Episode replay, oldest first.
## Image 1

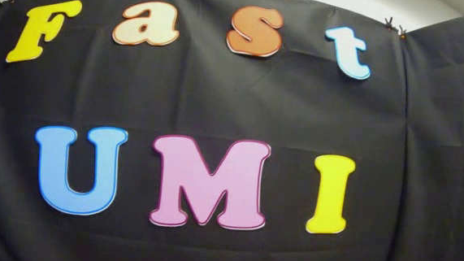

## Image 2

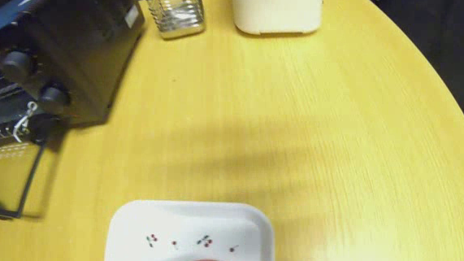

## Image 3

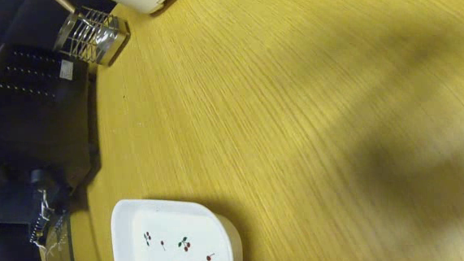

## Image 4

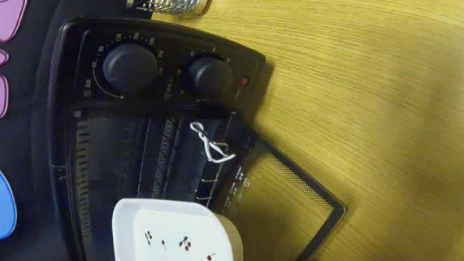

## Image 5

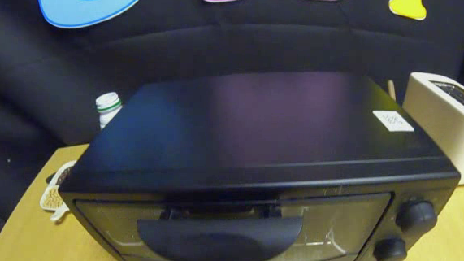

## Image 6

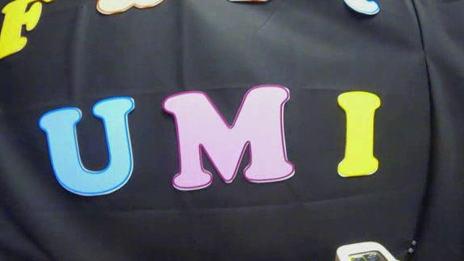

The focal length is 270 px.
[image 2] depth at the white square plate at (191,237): 22.0 centimetres
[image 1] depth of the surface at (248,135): 85.0 centimetres
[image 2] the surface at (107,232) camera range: 23.8 centimetres
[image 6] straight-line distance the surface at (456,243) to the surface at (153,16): 149.7 centimetres
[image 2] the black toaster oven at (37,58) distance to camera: 20.4 centimetres
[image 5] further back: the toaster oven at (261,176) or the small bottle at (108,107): The small bottle
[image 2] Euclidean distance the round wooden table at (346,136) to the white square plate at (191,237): 19.3 centimetres
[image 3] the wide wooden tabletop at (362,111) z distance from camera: 13.7 centimetres
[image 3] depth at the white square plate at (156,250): 21.0 centimetres
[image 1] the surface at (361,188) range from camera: 87.9 centimetres
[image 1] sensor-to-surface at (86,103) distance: 79.4 centimetres
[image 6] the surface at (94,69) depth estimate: 78.6 centimetres
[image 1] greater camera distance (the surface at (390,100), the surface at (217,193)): The surface at (390,100)
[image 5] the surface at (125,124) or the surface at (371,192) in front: The surface at (371,192)
